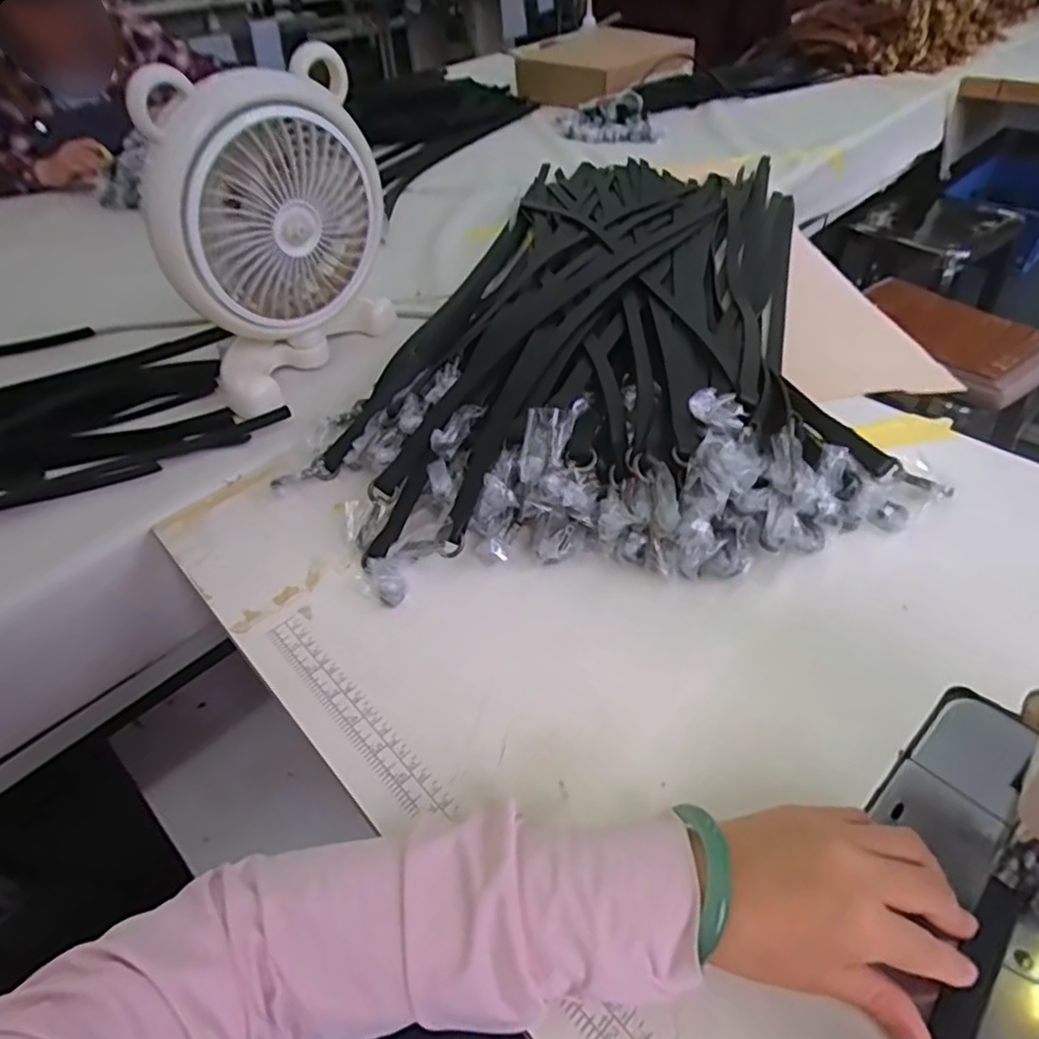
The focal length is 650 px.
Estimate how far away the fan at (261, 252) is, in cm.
61.8
